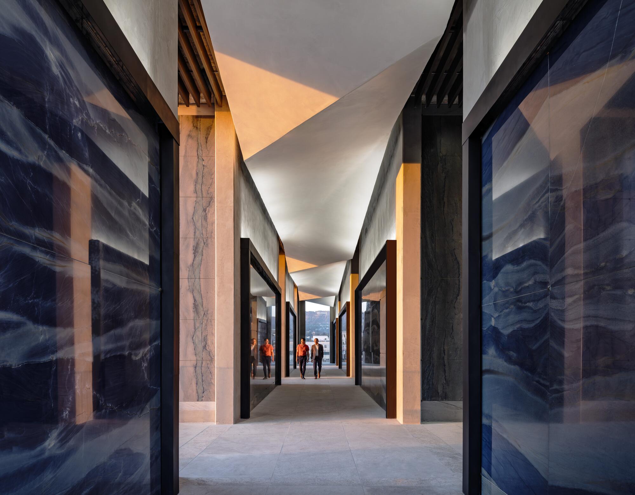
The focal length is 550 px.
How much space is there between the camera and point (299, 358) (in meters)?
24.0

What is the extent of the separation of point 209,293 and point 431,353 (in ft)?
14.6

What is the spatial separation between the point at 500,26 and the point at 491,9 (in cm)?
34

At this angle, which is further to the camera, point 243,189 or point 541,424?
point 243,189

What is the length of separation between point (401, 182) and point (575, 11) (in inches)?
273

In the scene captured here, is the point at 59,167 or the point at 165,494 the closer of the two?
the point at 59,167

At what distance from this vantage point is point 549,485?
355cm

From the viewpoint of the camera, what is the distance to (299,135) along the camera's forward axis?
32.9 ft

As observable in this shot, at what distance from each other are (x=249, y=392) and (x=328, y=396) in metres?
4.84

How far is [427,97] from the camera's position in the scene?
10.5 meters

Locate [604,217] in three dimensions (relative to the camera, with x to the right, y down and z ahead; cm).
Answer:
(151, -16, 290)

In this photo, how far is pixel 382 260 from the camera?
477 inches

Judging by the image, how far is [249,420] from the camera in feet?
34.8

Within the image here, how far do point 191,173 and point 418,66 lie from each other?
16.8 ft

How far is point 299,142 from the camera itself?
10.4 metres

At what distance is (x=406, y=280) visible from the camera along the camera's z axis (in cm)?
998

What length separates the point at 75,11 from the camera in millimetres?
3287

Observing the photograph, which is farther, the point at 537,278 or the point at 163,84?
the point at 163,84

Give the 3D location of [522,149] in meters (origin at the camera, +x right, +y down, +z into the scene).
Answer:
(1.58, -0.75, 4.25)

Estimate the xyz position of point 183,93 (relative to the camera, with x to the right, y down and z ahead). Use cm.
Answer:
(-250, -287, 1027)

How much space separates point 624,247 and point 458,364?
329 inches

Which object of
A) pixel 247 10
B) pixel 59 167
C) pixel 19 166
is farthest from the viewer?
pixel 247 10

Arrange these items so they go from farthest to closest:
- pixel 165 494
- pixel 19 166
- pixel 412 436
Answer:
1. pixel 412 436
2. pixel 165 494
3. pixel 19 166
